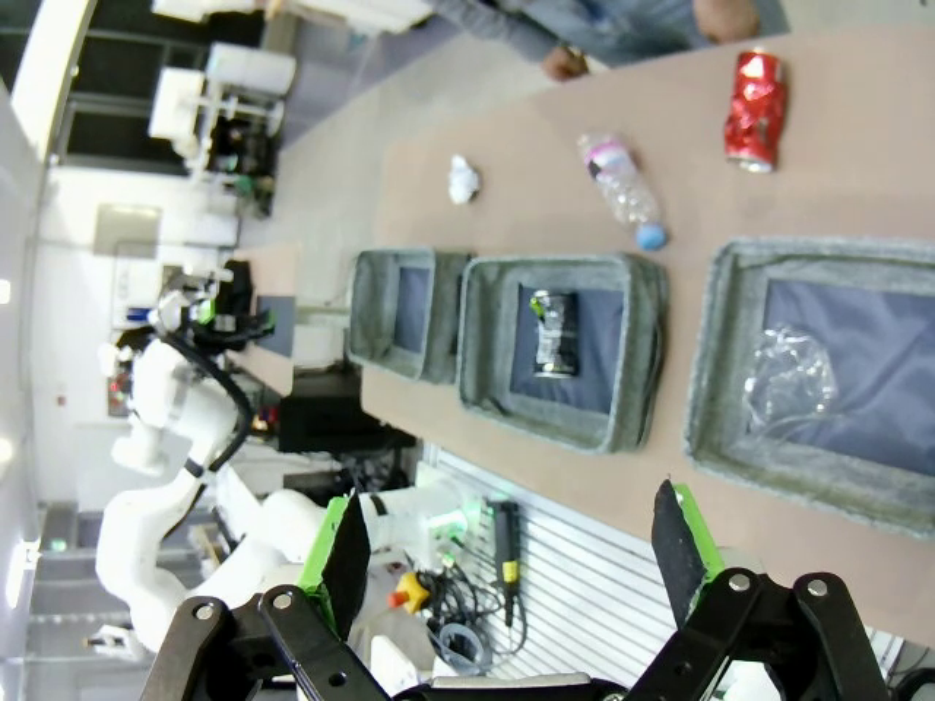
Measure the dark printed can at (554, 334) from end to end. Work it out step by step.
Actual size: about 10.8 cm
Edge pixels: (553, 292), (556, 376)
Size in the image = sqrt((556 - 553)^2 + (376 - 292)^2) = 84 px
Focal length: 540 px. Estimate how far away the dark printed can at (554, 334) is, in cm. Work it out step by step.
Depth = focal length * actual size / size in the image = 540 * 10.8 / 84 = 69.4 cm
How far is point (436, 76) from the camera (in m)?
2.672
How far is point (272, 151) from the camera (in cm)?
517.7
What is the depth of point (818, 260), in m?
0.419
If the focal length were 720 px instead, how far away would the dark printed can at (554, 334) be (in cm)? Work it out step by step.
Depth = focal length * actual size / size in the image = 720 * 10.8 / 84 = 92.6 cm
